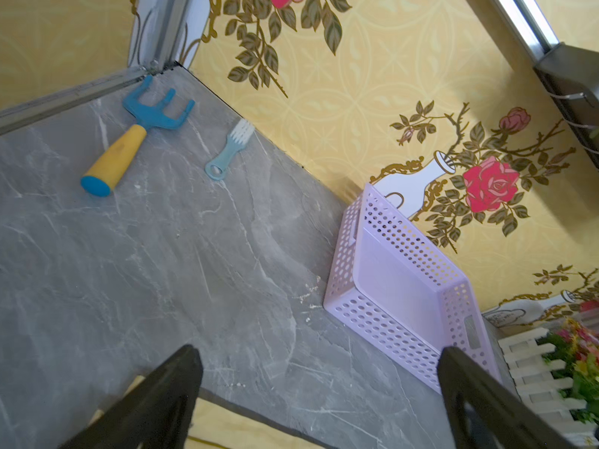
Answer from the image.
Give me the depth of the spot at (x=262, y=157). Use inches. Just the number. 18.6
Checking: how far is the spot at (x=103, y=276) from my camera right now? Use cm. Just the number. 24.1
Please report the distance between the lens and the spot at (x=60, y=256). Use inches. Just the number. 9.1
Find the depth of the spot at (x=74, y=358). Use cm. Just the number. 20.2
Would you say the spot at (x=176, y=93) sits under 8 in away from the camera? No
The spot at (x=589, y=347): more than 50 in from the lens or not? No
